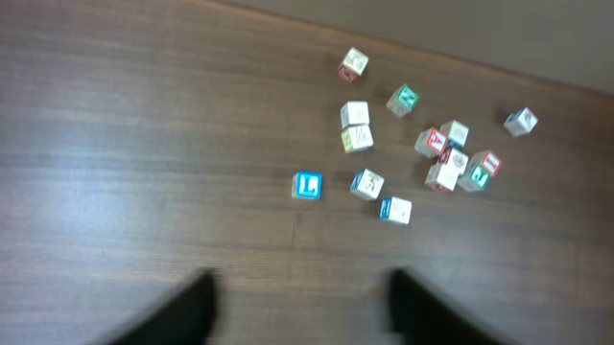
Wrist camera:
Q: After rotating the image 180 degrees, would the pale wooden cube seen at (355, 110) be shown higher than the blue-faced wooden cube seen at (308, 180)?
A: no
Q: To get the pale wooden cube seen at (355, 110) closer to the gripper, should someone slide it left or right in the camera image?
A: left
